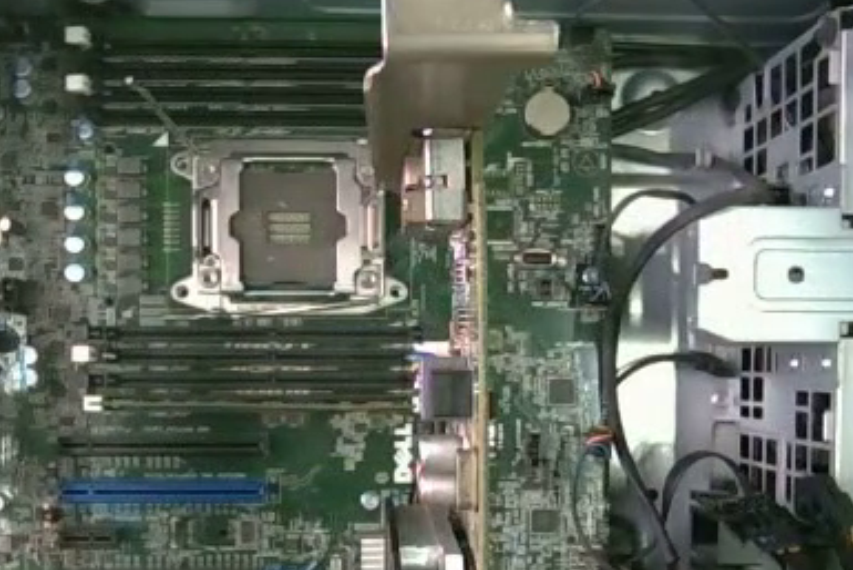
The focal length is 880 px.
Prompt: Measured side to side, is the processor socket larger than 5 centimeters?
Response: yes

Prompt: Let me know the depth of the motherboard located at (224, 355).
Response: 38 centimeters

